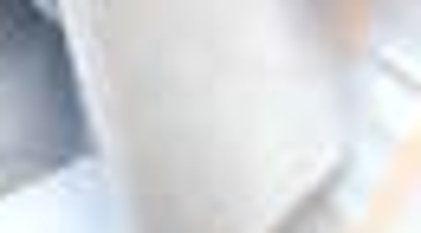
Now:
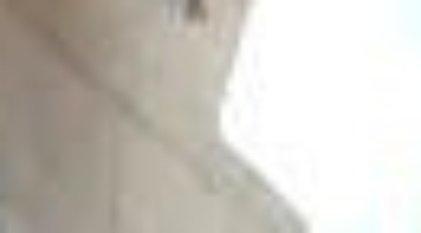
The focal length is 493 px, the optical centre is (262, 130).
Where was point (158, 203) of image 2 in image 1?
hidden
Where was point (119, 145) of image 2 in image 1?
hidden
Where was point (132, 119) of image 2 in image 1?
hidden
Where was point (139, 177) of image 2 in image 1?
hidden
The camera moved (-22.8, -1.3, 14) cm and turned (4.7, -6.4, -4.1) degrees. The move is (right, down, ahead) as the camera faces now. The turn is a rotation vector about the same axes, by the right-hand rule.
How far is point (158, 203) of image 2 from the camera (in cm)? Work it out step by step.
In image 1: hidden, so can't triangulate
Estimated depth: about 191.3 cm
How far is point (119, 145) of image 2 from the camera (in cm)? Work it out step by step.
In image 1: hidden, so can't triangulate
Estimated depth: about 197.7 cm
